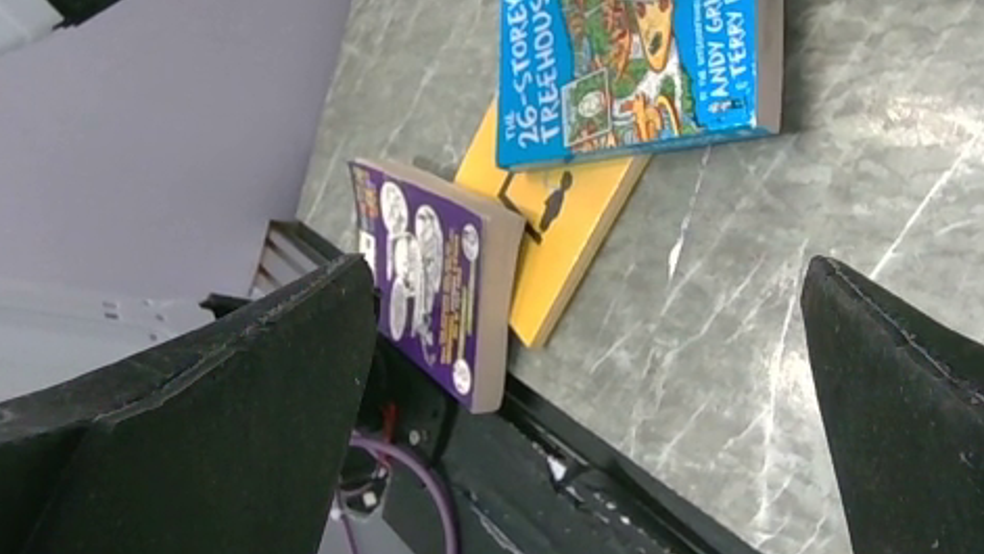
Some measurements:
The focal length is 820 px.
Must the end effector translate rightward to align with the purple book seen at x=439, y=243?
no
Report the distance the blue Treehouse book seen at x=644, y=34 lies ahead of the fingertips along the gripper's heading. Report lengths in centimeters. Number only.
26.7
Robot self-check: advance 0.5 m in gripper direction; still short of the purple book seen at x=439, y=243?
no
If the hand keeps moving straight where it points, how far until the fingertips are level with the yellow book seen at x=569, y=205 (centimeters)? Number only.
22.9
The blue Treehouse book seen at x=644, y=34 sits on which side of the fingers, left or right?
right
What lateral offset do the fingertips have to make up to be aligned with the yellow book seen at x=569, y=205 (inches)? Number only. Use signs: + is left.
1.0
